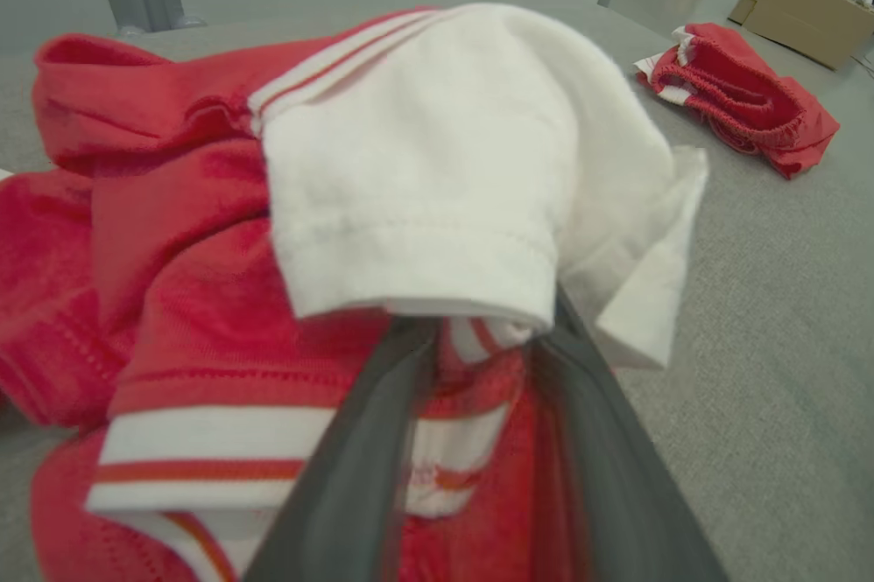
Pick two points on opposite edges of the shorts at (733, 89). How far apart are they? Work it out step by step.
Actual size ≈ 15.0 cm
Edges: (672, 47), (824, 152)
Size in the image = sqrt((824 - 672)^2 + (152 - 47)^2) = 185 px
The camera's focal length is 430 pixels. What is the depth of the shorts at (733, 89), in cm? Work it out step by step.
Distance = focal length * actual size / size in the image = 430 * 15.0 / 185 = 34.9 cm
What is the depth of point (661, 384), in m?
0.175
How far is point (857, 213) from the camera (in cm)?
35.5
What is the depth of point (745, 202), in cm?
29.7
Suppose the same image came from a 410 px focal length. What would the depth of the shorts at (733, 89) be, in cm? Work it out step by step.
Distance = focal length * actual size / size in the image = 410 * 15.0 / 185 = 33.2 cm
